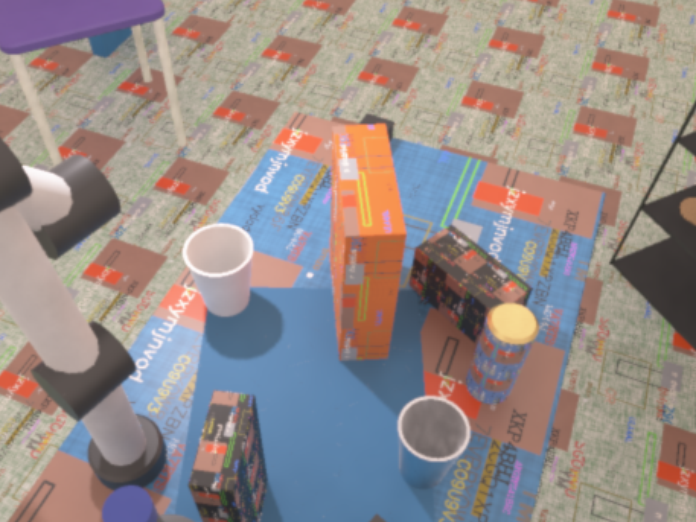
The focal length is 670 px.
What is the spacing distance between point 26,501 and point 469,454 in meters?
0.48

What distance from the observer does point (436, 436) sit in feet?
2.35

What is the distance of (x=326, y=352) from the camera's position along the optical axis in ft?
2.70

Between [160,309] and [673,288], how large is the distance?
1465mm

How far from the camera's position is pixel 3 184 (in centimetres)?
44.2

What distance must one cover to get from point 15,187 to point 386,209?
34.4 centimetres

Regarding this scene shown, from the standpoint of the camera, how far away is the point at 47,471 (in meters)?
0.71

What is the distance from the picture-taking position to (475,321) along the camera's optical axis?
815mm

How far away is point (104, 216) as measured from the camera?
54.6 cm

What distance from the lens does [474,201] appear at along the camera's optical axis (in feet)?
3.30

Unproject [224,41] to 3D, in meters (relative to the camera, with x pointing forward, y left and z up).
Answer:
(2.540, 0.462, 0.815)

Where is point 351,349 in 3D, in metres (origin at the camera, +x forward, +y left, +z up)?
(0.797, -0.004, -0.106)

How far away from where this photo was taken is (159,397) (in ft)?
2.54

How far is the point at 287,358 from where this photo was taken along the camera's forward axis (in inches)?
32.10

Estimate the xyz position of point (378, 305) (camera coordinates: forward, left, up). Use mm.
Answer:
(735, -33, -49)

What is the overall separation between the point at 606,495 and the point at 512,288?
88.2cm
